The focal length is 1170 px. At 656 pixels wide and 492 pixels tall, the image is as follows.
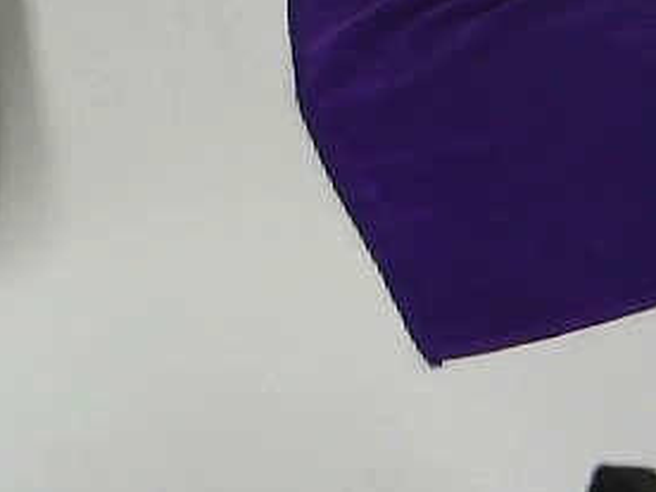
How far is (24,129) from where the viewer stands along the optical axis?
51.5 centimetres

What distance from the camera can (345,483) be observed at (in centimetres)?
40.4

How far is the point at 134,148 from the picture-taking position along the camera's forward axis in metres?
0.508

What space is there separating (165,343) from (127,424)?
0.123ft

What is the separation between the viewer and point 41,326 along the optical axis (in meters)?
0.444

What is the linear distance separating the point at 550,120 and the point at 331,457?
190 mm

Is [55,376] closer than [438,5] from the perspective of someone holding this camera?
Yes

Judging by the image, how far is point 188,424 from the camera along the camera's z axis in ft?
1.370

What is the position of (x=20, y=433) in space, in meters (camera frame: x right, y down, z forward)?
(-0.111, 0.068, 0.414)

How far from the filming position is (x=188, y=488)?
1.315ft

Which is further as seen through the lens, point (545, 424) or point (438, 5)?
point (438, 5)

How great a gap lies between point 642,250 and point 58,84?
0.264 metres

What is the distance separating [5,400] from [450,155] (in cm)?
21.0

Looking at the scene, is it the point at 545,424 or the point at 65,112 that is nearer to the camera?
the point at 545,424

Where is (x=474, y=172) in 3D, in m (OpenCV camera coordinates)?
(0.060, -0.030, 0.497)

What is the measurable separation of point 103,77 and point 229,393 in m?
0.187

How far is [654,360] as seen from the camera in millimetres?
440

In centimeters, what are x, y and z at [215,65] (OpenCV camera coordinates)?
(-5.2, -8.4, 54.4)

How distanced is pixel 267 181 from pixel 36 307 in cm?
11.2

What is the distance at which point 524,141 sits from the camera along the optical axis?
50.9 cm

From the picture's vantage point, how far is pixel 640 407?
42.7cm
